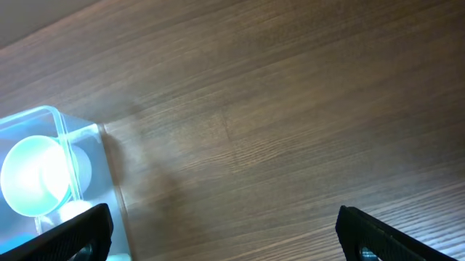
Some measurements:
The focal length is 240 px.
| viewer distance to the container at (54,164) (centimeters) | 38.8 |
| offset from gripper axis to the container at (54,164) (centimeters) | left 29.5, down 14.3 |
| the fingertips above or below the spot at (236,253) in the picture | above |
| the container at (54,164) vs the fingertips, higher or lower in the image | higher |
